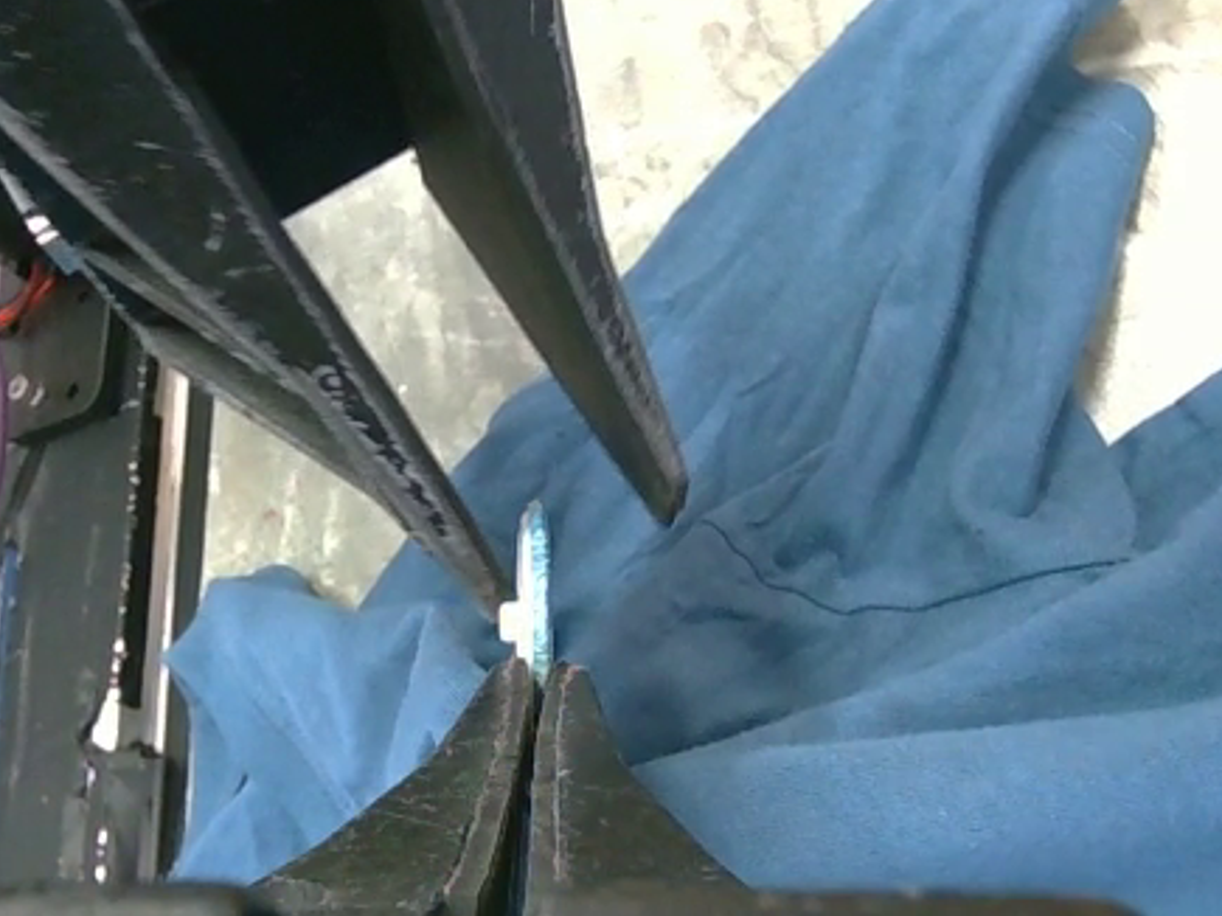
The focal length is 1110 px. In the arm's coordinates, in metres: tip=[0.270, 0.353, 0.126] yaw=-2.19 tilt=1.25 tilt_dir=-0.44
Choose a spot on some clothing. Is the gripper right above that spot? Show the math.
Clothing: at (939, 639)
Where the gripper would land: (696, 753)
Offset right in the image ≈ 0.036 m
Offset up in the image ≈ 0.025 m
Image right, in the arm's axes = (cos(yaw), sin(yaw)) = (cos(-2.19), sin(-2.19)) = (-0.580, -0.814)
Image up, in the arm's axes = (-sin(yaw), cos(yaw)) = (0.814, -0.580)
Move = offset right · image right + offset up · image up = 0.036 · (-0.580, -0.814) + 0.025 · (0.814, -0.580) = (-0.001, -0.044) m
Target = tip + move = (0.270, 0.353) + (-0.001, -0.044) = (0.269, 0.309) m
Length of the move = √((-0.001)² + (-0.044)²) = 0.044 m
Lined up (within 0.02 m)? 0.044 ≥ 0.02, so no
